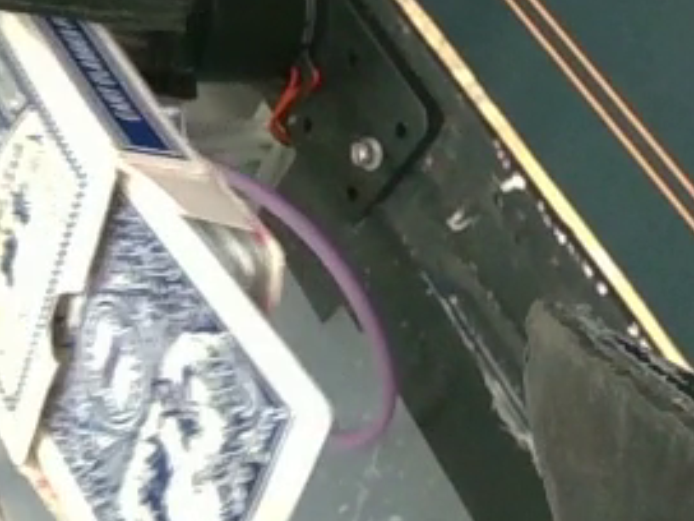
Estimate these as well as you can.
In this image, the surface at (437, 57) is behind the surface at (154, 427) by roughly 27.9 cm.
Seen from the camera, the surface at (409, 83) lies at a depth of 45.1 cm.
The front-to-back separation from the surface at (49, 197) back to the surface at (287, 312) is 34.3 cm.
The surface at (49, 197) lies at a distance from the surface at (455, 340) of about 28.6 cm.
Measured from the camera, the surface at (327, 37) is 47.9 cm away.
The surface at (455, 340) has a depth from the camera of 45.1 cm.
